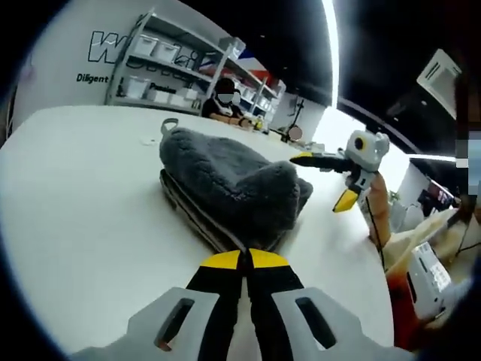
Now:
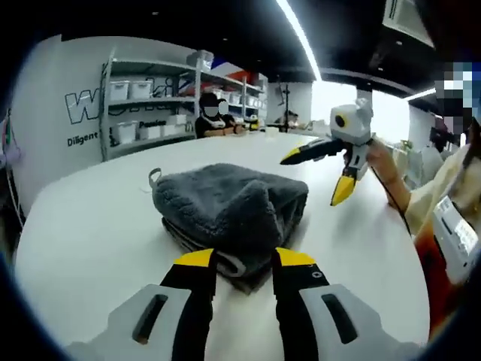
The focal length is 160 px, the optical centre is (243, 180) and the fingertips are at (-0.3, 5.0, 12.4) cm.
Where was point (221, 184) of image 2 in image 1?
[236, 158]
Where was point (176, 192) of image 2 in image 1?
[193, 144]
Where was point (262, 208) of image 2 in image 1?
[289, 188]
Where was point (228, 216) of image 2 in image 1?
[255, 184]
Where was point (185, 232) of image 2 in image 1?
[189, 191]
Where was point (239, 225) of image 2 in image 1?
[263, 197]
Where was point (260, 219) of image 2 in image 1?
[284, 197]
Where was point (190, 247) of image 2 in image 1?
[188, 209]
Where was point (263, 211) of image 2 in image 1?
[289, 191]
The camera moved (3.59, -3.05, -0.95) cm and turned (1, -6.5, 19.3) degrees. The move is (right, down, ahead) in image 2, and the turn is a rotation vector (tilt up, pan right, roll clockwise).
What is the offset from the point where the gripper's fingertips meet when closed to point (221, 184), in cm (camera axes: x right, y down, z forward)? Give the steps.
Same point in image 1: (236, 158)
Lens distortion: small
Corrected for the turn = (236, 158) rotated by (-1, 6.5, -19.3) degrees = (247, 161)
Parallax in x = 247 - 221 = 26 px
Pixels from centre = 247 - 243 = 4 px
Depth = (focal length * move right - pixels from centre * move ahead) / parallax = (160 * 3.59 - 4 * (-0.95)) / 26 = (574.4 - (-3.8)) / 26 = 578.2 / 26 = 22.2 cm
Right of the camera = (x - centre x) * depth / focal length = (221 - 243) * 22.2 / 160 = -3.1 cm
Down from the camera = (y - centre y) * depth / focal length = (184 - 180) * 22.2 / 160 = 0.6 cm
From the fingertips = (right, down, depth) - fingertips = (-3.1, 0.6, 22.2) - (-0.3, 5.0, 12.4) = (-2.8, -4.4, 9.8) cm
If I closed now, would that point be between the fingertips? no
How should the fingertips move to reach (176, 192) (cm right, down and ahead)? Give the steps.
Same point in image 1: (193, 144)
Lens distortion: small
Corrected for the turn = (193, 144) rotated by (-1, 6.5, -19.3) degrees = (204, 163)
Parallax in y = 163 - 192 = -29 px
Pixels from centre = 163 - 180 = -17 px
Depth = (focal length * move down - pixels from centre * move ahead) / parallax = (160 * (-3.05) - (-17) * (-0.95)) / (-29) = (-488 - 16.15) / (-29) = -504.15 / (-29) = 17.4 cm
Right of the camera: about -7.8 cm
Down from the camera: about 1.4 cm
From the fingertips = (right, down, depth) - fingertips = (-7.8, 1.4, 17.4) - (-0.3, 5.0, 12.4) = (-7.5, -3.6, 5.0) cm
If I closed now, would that point be between the fingertips? no
